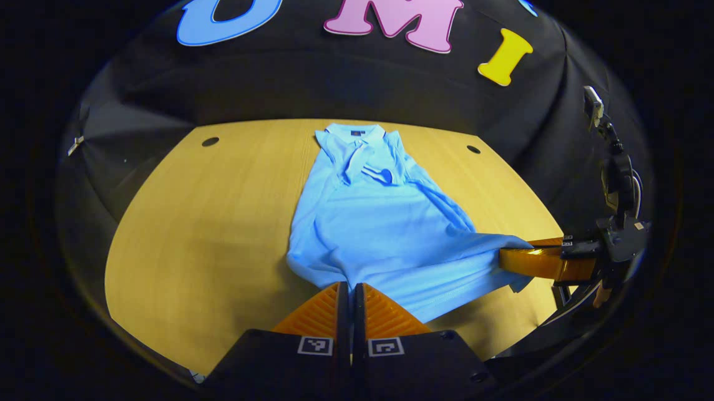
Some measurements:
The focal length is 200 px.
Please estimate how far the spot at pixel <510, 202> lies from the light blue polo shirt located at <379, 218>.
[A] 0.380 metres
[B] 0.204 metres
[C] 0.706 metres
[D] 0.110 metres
[A] 0.380 metres
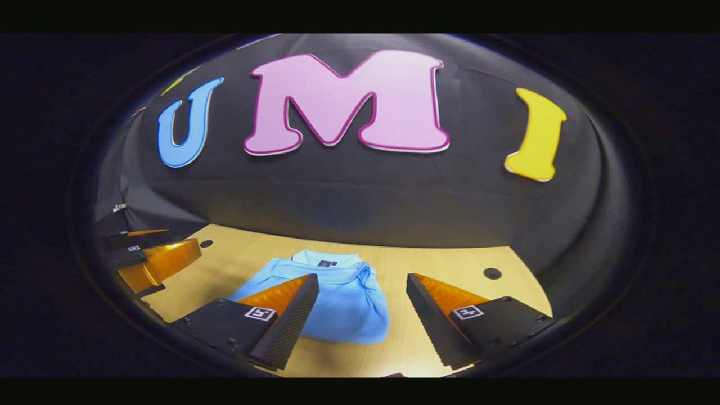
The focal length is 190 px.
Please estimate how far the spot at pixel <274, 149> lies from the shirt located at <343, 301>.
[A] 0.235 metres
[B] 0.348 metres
[B] 0.348 metres
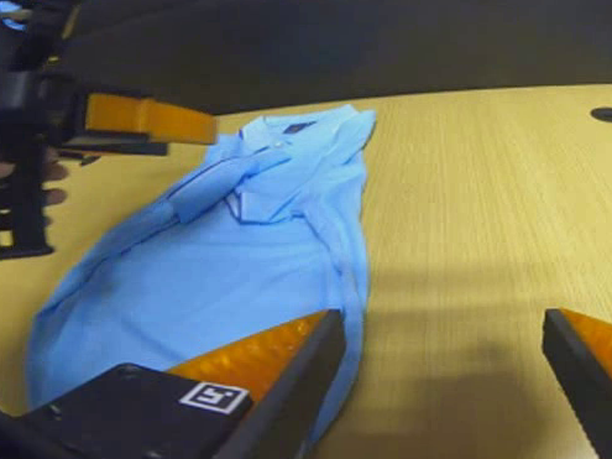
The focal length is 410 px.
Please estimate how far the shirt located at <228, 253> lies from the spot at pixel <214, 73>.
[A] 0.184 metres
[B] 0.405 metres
[B] 0.405 metres
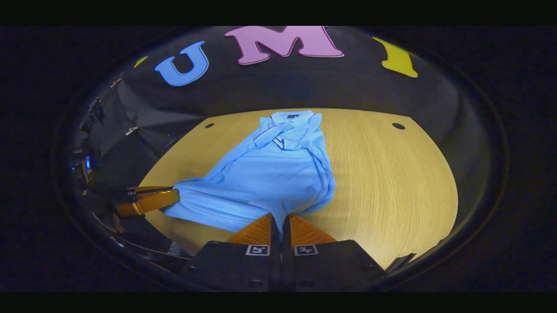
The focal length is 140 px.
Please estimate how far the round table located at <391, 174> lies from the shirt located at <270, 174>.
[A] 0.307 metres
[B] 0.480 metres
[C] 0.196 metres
[A] 0.307 metres
